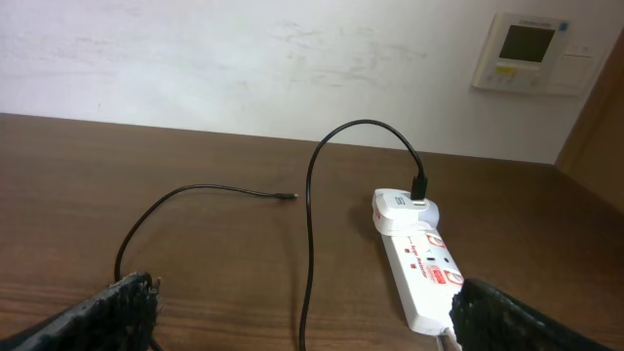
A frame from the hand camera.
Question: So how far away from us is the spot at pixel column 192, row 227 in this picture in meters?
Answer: about 0.368 m

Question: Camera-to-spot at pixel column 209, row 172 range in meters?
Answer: about 0.485 m

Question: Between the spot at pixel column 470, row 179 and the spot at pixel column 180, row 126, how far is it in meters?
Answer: about 0.548 m

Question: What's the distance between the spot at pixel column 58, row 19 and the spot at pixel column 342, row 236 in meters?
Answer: about 0.574 m

